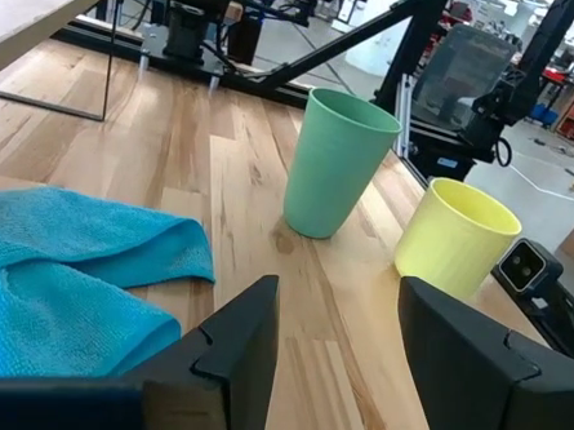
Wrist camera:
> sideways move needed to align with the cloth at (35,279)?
left: 0.153m
